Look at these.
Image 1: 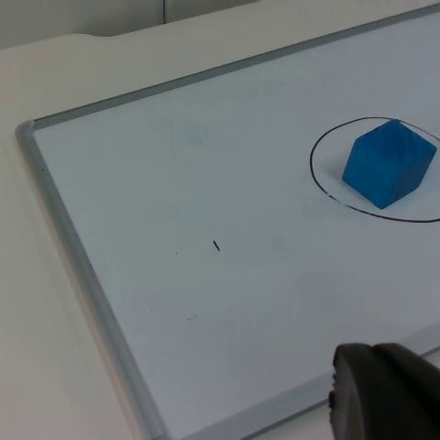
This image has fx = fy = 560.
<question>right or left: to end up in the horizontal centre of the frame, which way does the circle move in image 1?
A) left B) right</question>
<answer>A) left</answer>
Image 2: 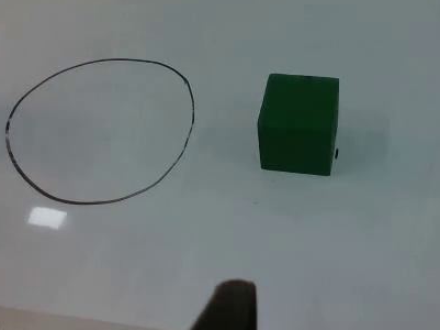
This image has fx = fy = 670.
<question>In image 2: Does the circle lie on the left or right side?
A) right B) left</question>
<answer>B) left</answer>
